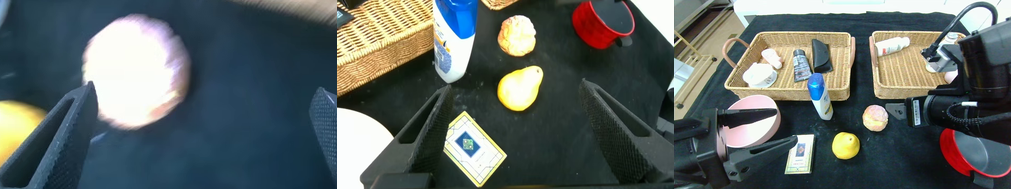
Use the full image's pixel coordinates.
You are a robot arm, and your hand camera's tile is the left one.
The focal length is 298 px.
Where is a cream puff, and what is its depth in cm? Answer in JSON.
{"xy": [136, 70], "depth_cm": 19.4}
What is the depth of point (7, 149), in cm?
20.1
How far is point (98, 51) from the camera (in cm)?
20.0
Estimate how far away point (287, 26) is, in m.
0.229
